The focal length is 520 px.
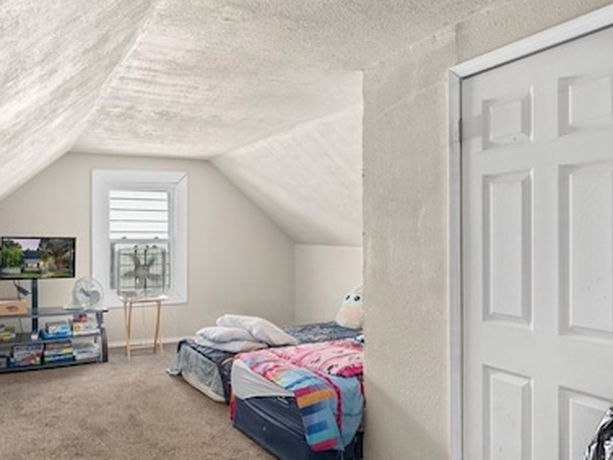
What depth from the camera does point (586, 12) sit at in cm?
187

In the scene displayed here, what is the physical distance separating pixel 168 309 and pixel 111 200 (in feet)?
4.71

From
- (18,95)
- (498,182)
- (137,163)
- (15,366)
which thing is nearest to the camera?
(18,95)

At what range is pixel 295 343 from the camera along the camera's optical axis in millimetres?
4283

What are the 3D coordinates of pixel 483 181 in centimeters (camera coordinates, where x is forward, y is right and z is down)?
(219, 69, -19)

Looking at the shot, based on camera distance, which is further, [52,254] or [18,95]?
[52,254]

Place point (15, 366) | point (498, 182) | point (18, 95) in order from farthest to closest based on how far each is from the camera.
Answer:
point (15, 366) → point (498, 182) → point (18, 95)

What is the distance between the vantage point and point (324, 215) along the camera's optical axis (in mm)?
5454

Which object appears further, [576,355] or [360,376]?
[360,376]

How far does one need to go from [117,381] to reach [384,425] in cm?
270

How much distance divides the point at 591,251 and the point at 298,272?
16.9ft

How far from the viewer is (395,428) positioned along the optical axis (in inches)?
100

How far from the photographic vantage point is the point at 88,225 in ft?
18.4

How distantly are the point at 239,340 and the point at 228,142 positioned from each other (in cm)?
194

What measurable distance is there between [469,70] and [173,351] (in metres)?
4.40

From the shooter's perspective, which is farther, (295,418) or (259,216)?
(259,216)

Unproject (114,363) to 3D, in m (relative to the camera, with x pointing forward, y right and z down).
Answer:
(4.98, -1.93, 1.34)

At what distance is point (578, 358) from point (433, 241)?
2.42ft

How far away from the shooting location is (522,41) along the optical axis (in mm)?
2039

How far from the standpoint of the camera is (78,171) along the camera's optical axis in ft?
18.2

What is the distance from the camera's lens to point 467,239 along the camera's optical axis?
7.37 feet

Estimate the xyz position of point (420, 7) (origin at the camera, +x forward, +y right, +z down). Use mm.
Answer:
(2153, 428, -859)

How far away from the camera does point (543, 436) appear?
6.37 feet
